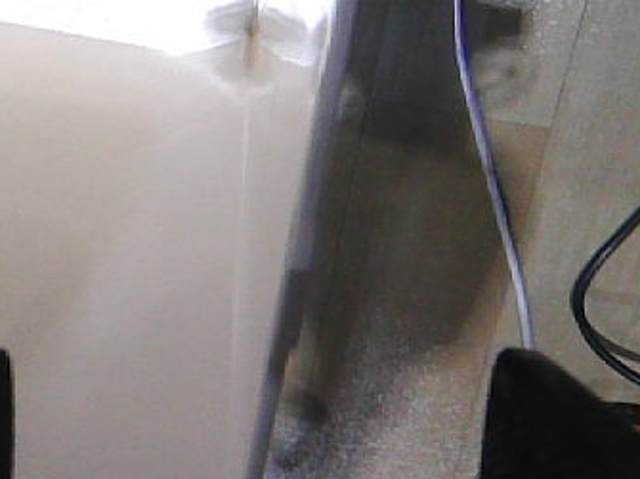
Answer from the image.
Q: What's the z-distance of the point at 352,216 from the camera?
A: Approximately 67 cm
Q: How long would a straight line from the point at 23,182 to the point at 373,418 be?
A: Approximately 42 cm
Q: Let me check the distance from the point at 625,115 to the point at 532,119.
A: Approximately 6 cm
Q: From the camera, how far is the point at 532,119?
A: Approximately 65 cm
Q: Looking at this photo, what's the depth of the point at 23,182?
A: Approximately 39 cm
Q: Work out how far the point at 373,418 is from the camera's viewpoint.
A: Approximately 74 cm
